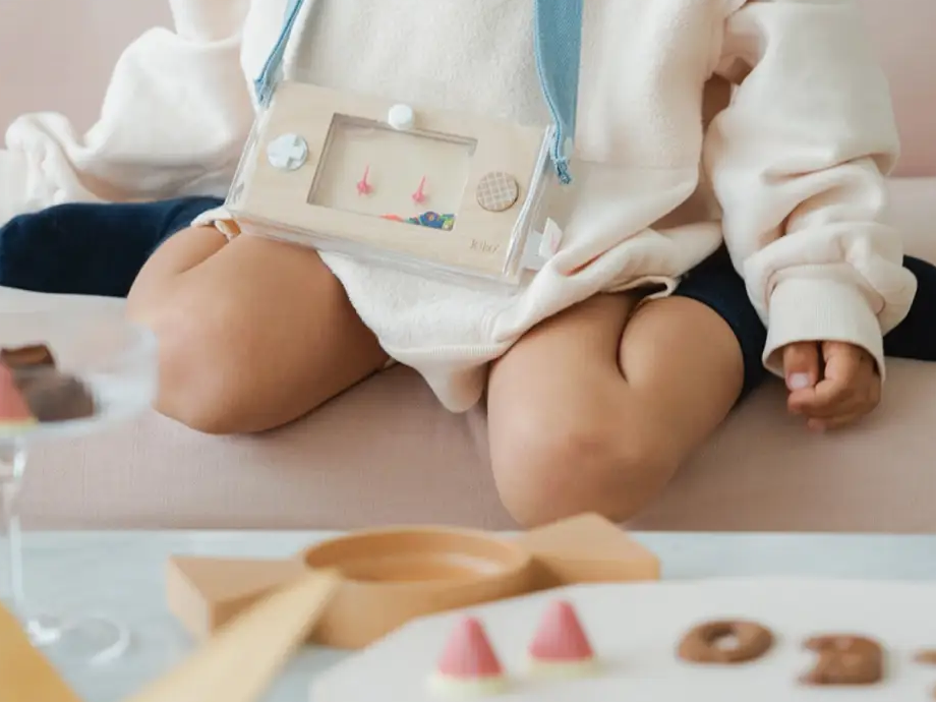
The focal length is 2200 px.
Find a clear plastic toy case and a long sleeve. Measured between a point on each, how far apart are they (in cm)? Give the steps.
Clear plastic toy case: pixel (399, 184), depth ≈ 122.5 cm
Long sleeve: pixel (811, 155), depth ≈ 118.6 cm
Offset across the image ≈ 22.3 cm
Depth offset = 122.5 - 118.6 = 3.9 cm
Straight-line distance = sqrt(offset across the image^2 + depth offset^2) = sqrt(22.3^2 + 3.9^2) = 22.6 cm
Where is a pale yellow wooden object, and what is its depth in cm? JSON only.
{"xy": [414, 577], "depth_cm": 82.6}
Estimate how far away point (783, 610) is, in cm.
75.8
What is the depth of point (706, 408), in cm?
111.3
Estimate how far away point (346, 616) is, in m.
0.770
